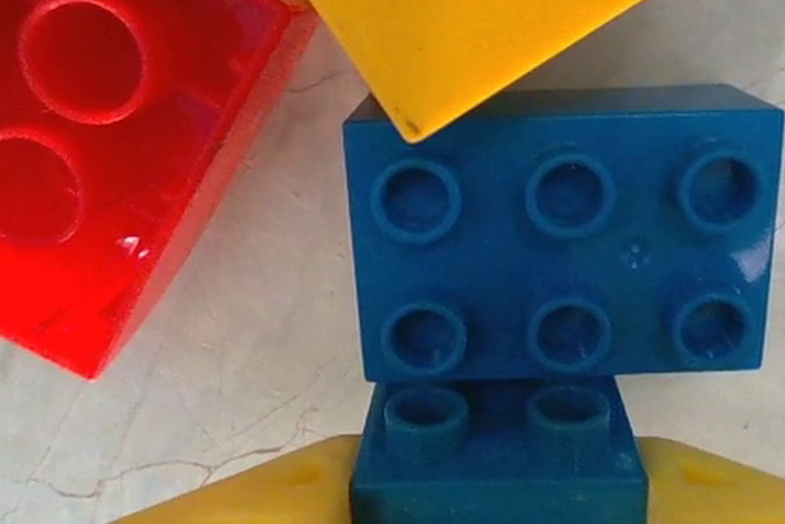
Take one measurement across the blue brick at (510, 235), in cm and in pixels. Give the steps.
Real span ≈ 4.6 cm
Edge pixels: (354, 240), (773, 227)
Apparent span = √((773 - 354)² + (240 - 227)²) = 419 px
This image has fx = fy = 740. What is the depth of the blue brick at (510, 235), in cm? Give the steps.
Distance from the camera = focal length × real span / apparent span = 740 × 4.6 / 419 = 8.1 cm
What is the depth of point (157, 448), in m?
0.11
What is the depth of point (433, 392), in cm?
8.5
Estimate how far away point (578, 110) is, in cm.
8.0
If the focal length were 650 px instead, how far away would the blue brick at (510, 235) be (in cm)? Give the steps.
Distance from the camera = focal length × real span / apparent span = 650 × 4.6 / 419 = 7.1 cm
